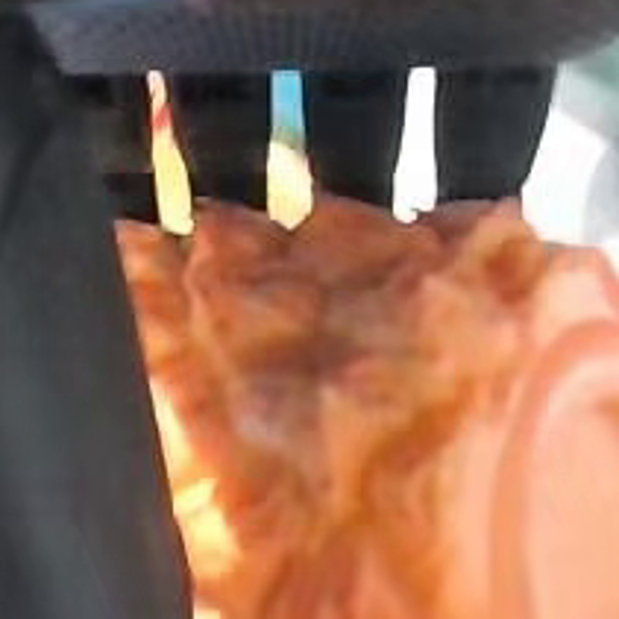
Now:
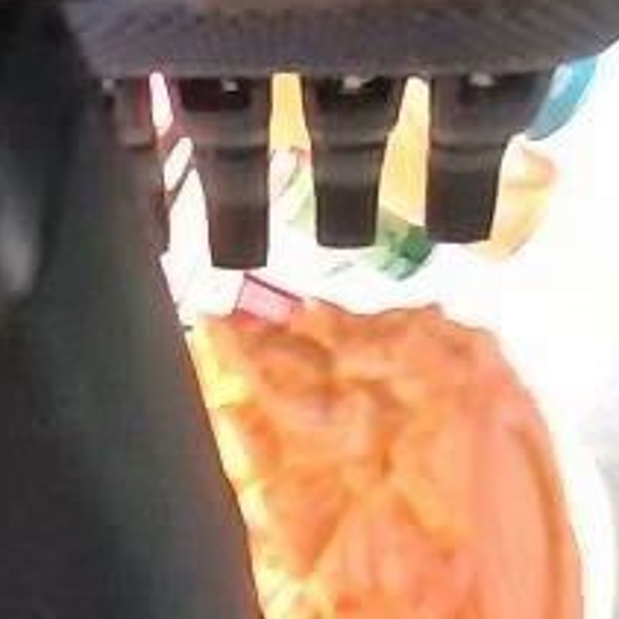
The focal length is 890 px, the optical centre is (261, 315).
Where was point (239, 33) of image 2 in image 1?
on the gripper
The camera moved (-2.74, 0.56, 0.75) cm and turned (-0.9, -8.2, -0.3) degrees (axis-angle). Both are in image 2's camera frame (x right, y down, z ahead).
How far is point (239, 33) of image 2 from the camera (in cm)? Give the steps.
Same point in image 1: it moves with the camera, so can't triangulate
Depth by eye ~ 6.5 cm
